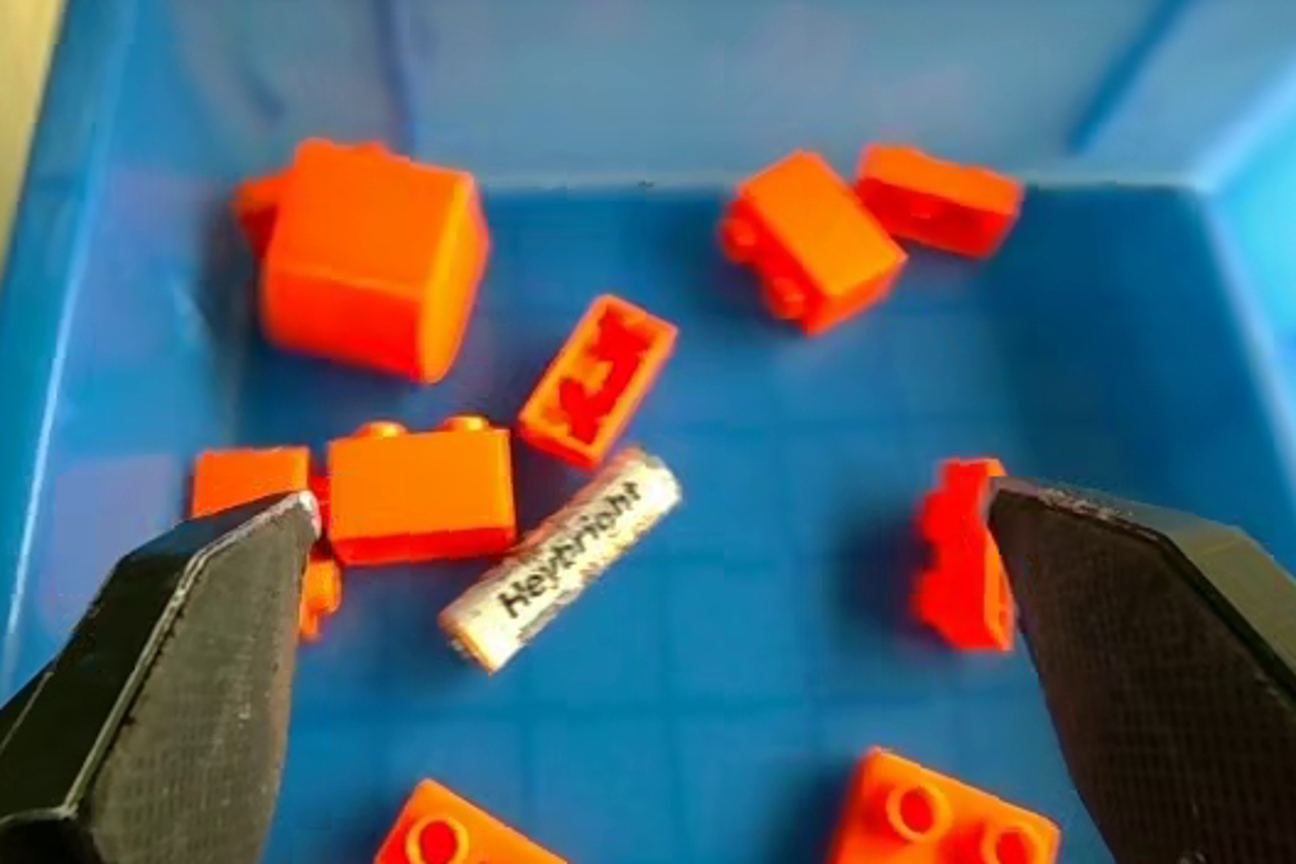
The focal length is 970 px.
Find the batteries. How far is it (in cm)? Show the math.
Pixel: (560, 558)
Opposite edges: (459, 651), (661, 464)
Apparent span = sqrt((661 - 459)^2 + (651 - 464)^2) = 275 px
Actual span ≈ 4.8 cm
Distance from the camera = focal length * actual span / apparent span = 970 * 4.8 / 275 = 16.9 cm
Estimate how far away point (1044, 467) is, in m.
0.18
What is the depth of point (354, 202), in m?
0.17
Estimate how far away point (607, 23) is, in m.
0.17
